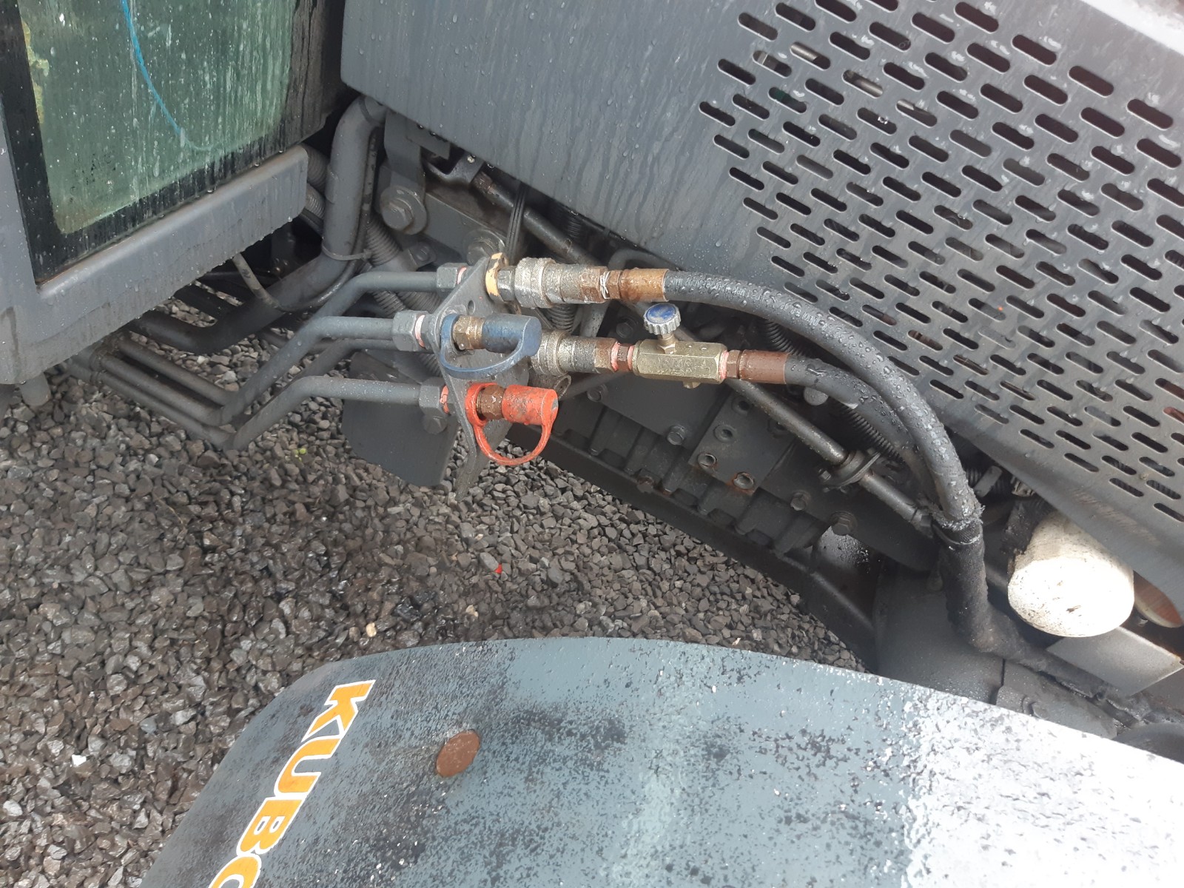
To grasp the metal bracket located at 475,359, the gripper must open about 2.4 inches.
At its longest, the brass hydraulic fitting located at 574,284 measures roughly 5.2 inches.
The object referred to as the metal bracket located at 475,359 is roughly 6.2 inches long.
